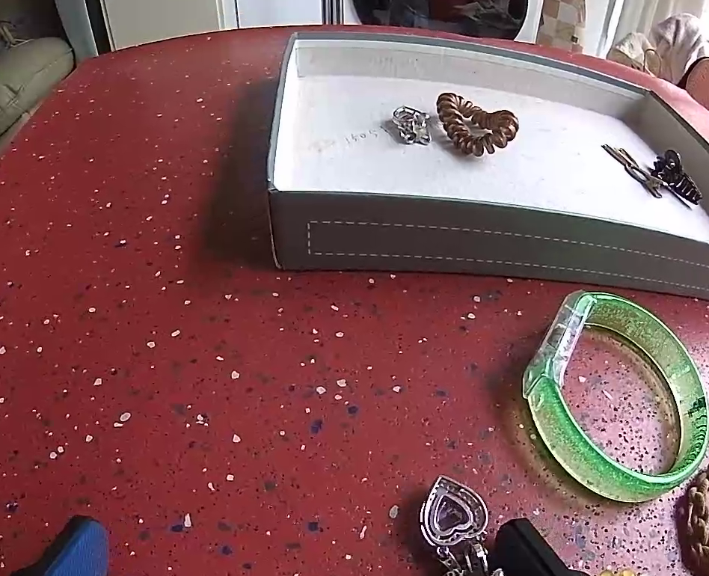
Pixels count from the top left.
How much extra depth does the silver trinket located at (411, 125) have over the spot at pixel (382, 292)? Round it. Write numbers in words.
three inches
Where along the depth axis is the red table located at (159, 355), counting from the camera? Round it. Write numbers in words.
six inches
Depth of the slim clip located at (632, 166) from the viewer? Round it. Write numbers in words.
ten inches
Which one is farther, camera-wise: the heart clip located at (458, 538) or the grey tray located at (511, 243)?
the grey tray
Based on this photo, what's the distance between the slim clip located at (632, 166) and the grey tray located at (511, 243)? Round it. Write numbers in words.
seven inches
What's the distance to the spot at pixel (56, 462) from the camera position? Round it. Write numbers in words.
four inches
